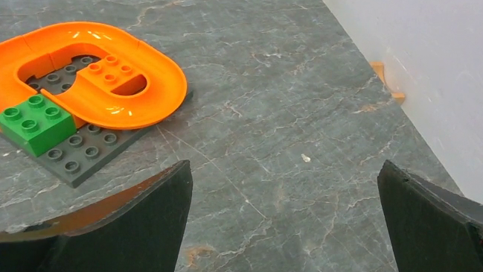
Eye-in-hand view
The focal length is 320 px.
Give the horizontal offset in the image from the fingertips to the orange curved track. That's 5.5 inches to the left.
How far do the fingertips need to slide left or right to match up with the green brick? It's 6.5 inches to the left.
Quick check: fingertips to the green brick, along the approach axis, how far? Around 2.2 inches to go.
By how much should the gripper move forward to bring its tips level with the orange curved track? 3.6 inches in the pointing direction.
